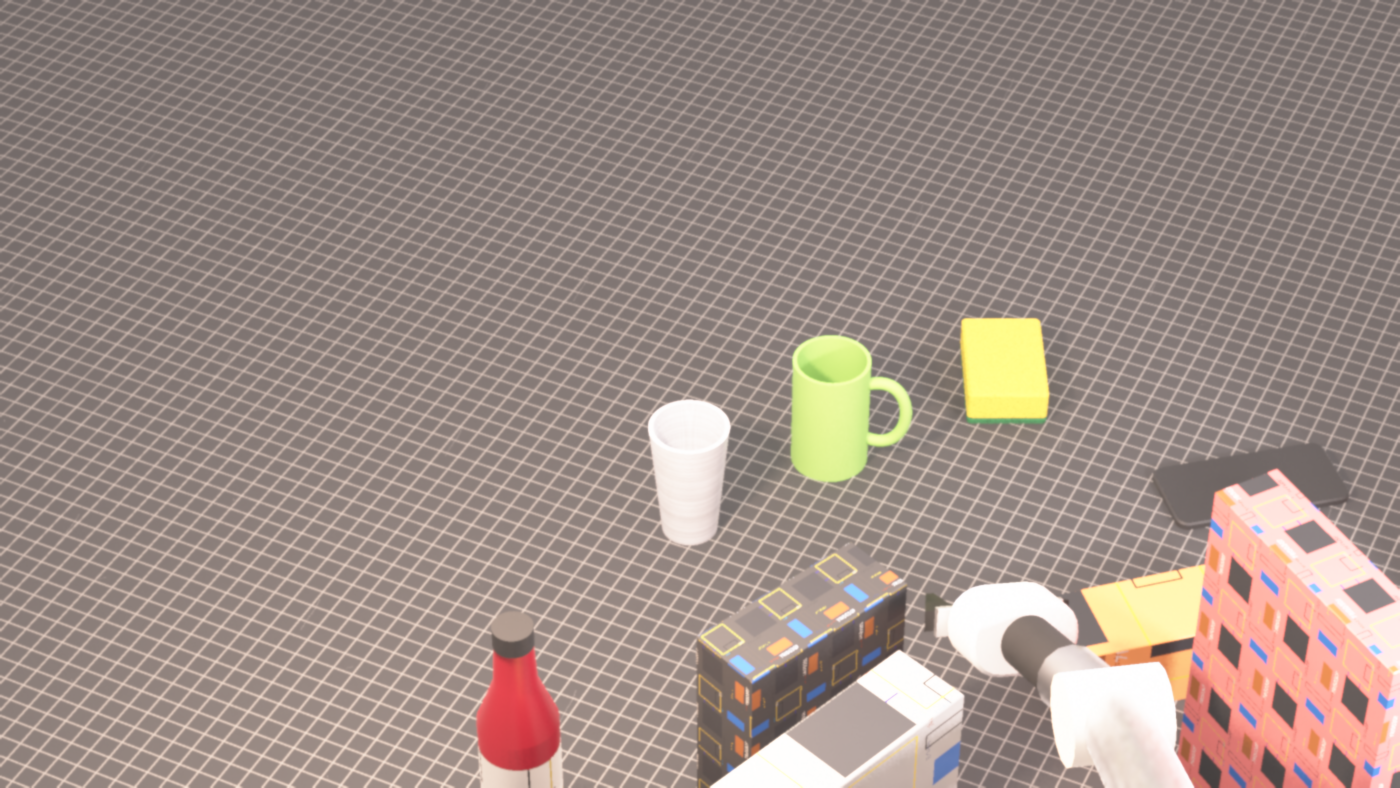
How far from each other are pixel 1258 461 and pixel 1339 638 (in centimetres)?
54.4

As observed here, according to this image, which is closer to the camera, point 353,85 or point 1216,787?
point 1216,787

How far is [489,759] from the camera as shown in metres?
2.156

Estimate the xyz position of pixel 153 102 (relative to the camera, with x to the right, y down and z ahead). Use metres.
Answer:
(-0.545, -0.291, 2.994)

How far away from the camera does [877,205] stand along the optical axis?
2.860 m

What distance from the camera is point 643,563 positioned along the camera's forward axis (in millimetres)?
2483

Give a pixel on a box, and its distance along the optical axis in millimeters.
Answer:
(792, 655), 2116 millimeters

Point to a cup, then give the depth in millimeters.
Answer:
[689,468], 2434 millimeters

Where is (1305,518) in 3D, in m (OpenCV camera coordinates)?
(0.424, 0.087, 2.102)

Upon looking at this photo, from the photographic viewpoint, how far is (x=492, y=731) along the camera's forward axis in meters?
2.139

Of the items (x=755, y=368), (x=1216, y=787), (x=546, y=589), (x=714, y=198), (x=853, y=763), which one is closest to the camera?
(x=853, y=763)

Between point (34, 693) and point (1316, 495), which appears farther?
point (1316, 495)

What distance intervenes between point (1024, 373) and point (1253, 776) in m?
0.525

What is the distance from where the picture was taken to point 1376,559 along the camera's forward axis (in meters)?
2.484

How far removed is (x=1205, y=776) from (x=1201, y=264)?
0.666 m

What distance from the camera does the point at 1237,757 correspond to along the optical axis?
7.267ft

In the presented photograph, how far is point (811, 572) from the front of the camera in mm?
2180

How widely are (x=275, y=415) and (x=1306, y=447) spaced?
89.5 cm

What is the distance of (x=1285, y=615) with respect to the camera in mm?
2089
